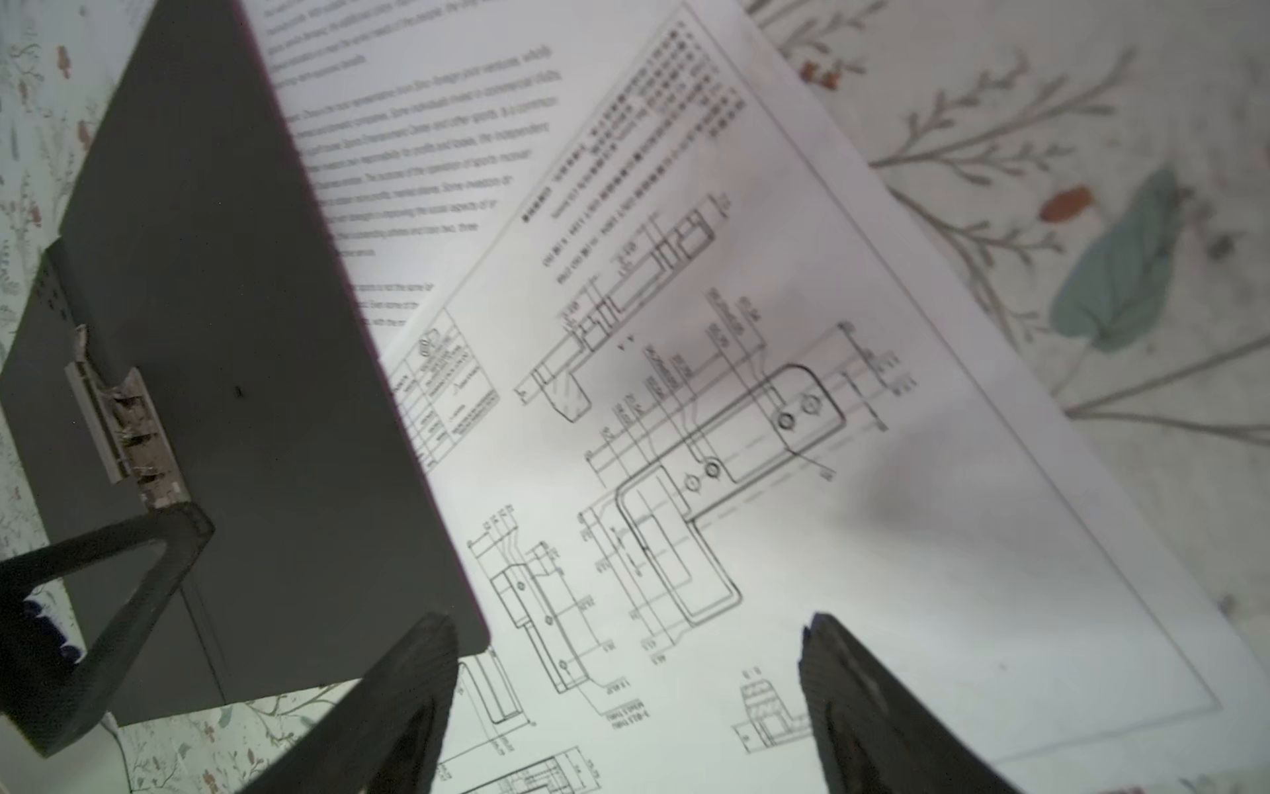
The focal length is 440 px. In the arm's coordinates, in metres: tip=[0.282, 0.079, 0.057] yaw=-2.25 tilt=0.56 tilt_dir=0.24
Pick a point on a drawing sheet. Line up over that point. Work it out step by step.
Drawing sheet: pixel (756, 447)
Where the gripper would land: (692, 544)
Error right in the image ≈ 0.018 m
Error up in the image ≈ 0.030 m
Image right, in the arm's axes = (cos(yaw), sin(yaw)) = (cos(-2.25), sin(-2.25)) = (-0.628, -0.778)
Image up, in the arm's axes = (-sin(yaw), cos(yaw)) = (0.778, -0.628)
Move = error right × image right + error up × image up = 0.018 × (-0.628, -0.778) + 0.030 × (0.778, -0.628) = (0.012, -0.033) m
Goal = tip + move = (0.282, 0.079) + (0.012, -0.033) = (0.294, 0.046) m
Length of the move = √(0.012² + (-0.033)²) = 0.035 m
Already lined up (within 0.02 m)? 0.035 ≥ 0.02, so no
